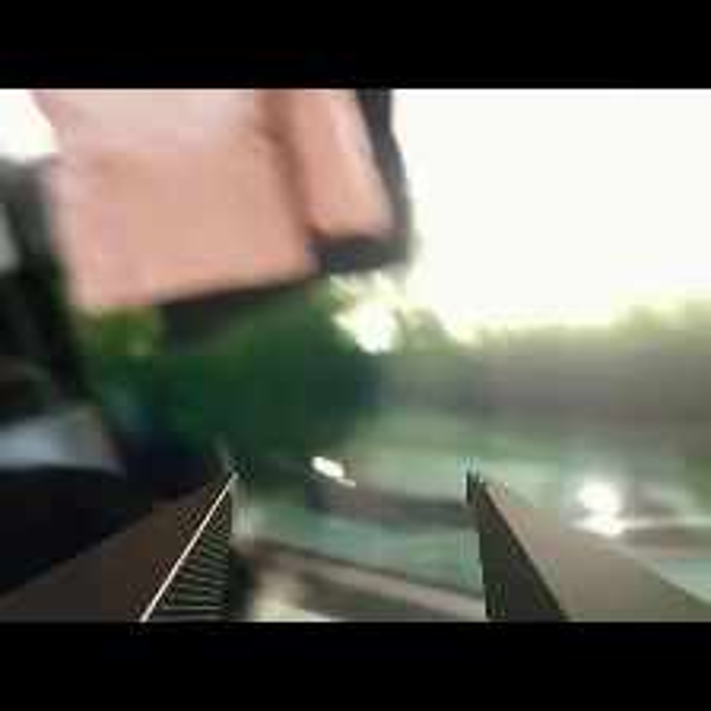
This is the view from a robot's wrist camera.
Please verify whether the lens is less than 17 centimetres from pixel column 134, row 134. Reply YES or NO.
NO
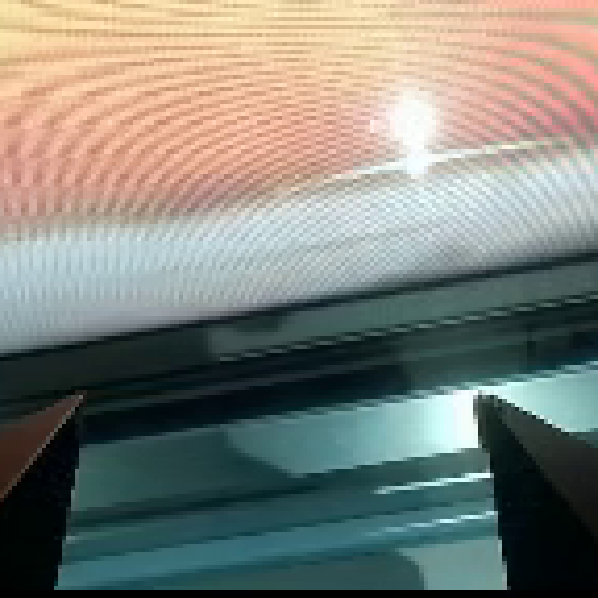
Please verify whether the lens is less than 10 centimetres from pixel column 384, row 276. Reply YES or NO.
NO
